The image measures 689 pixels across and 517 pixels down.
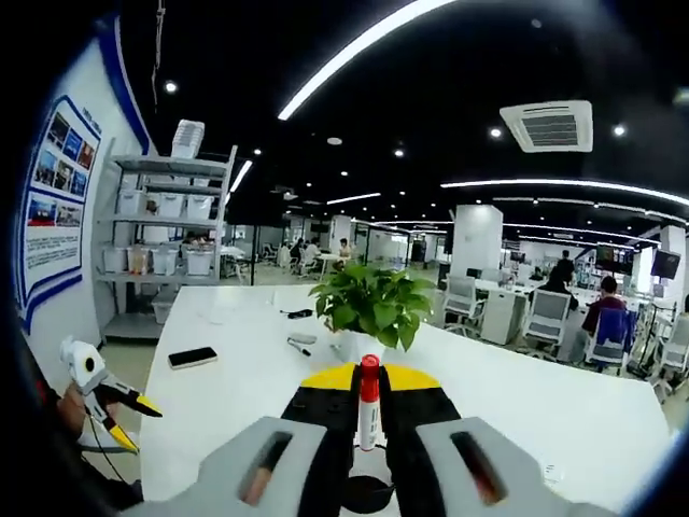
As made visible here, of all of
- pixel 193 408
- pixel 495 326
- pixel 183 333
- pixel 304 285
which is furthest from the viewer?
pixel 495 326

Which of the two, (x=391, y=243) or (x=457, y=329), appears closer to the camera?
(x=457, y=329)

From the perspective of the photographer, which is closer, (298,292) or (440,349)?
(440,349)

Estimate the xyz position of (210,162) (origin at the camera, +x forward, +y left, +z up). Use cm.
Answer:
(167.6, 144.9, 97.2)

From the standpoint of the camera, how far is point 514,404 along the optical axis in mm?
421

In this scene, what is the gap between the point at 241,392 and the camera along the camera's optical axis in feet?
1.395

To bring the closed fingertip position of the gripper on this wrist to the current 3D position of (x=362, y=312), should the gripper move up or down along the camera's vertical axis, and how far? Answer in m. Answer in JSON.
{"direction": "down", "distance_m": 0.076}

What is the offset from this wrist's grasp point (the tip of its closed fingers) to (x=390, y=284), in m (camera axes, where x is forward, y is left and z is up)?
(0.496, -0.071, -0.006)

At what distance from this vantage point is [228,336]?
0.705 metres

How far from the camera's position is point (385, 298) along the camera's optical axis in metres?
0.605

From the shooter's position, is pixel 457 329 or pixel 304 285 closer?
pixel 304 285

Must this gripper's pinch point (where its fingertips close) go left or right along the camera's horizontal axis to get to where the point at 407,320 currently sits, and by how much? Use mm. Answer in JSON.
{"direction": "right", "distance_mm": 122}

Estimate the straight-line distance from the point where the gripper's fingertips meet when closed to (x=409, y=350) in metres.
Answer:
0.764

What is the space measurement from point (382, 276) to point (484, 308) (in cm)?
280.8

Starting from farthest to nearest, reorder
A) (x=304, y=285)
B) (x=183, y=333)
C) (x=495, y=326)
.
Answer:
(x=495, y=326) → (x=304, y=285) → (x=183, y=333)

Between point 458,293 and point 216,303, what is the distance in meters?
3.109

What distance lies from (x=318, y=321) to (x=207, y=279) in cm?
148.5

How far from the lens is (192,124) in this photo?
1501mm

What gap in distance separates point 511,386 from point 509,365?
0.525 ft

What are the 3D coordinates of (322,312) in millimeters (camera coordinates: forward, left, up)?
(713, 123, -162)

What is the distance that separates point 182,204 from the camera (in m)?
1.686

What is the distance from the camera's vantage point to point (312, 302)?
1403 mm

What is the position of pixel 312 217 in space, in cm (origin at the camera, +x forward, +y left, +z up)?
(553.1, 120.0, 114.7)

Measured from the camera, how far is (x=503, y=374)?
0.595 m

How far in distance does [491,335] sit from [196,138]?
4.292 metres

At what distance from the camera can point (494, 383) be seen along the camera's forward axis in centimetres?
54.3

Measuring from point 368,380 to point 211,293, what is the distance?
1.440 m
